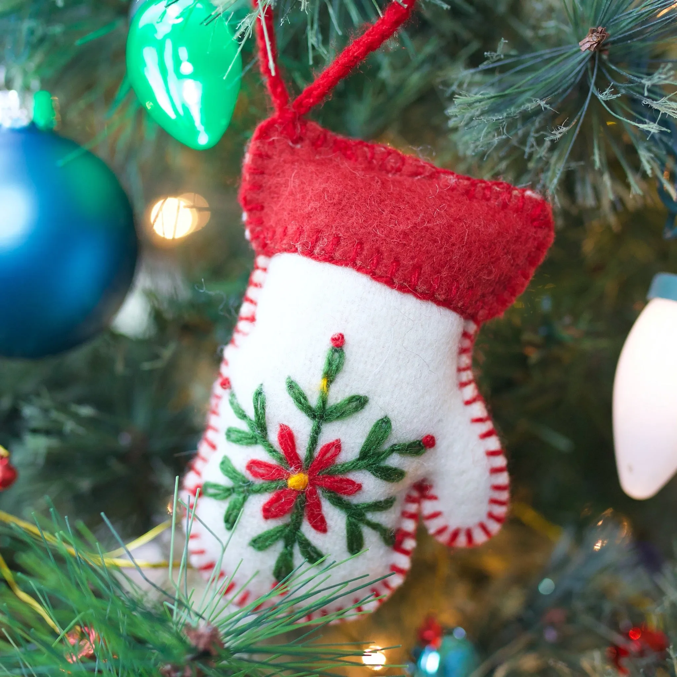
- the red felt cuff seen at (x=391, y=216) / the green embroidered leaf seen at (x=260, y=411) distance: 2 inches.
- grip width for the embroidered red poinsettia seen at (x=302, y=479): 1 inch.
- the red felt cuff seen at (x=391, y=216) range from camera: 8 inches.
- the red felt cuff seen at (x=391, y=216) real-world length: 3 inches.
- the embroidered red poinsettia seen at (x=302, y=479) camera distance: 8 inches.
